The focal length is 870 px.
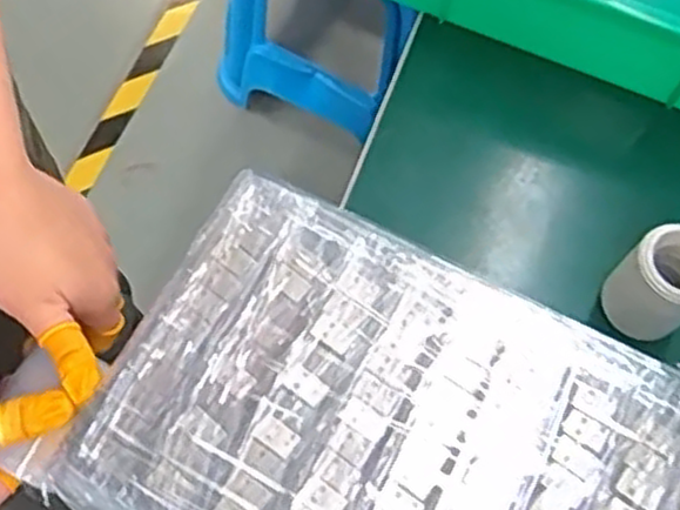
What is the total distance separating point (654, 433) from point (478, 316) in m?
0.087

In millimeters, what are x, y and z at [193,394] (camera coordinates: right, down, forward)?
(-61, 58, 360)

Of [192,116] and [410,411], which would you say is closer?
[410,411]

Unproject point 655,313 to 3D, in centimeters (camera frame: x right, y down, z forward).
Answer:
(15.9, 2.9, 44.3)

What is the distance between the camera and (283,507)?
34.3cm

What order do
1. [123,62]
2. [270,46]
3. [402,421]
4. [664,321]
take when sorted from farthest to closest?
[123,62], [270,46], [664,321], [402,421]

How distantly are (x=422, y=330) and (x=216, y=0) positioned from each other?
1.235 m

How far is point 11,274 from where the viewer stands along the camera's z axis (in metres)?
0.397

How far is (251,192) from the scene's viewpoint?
15.94 inches

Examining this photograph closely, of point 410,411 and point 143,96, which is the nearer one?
point 410,411

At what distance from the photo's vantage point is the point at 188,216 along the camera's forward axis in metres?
1.338

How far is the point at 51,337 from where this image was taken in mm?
405

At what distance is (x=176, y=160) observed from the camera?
1369mm

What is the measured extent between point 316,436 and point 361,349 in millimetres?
42

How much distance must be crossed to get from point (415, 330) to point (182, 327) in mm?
100

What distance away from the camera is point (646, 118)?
1.790ft

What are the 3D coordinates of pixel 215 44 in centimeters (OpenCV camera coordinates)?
(-20.8, -35.1, 144.4)

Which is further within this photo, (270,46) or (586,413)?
(270,46)

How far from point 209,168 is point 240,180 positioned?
969 millimetres

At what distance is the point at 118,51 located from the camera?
4.806ft

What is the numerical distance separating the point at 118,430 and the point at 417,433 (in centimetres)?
12.3

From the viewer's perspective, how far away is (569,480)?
35.9cm

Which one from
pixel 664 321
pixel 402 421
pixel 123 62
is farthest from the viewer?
pixel 123 62
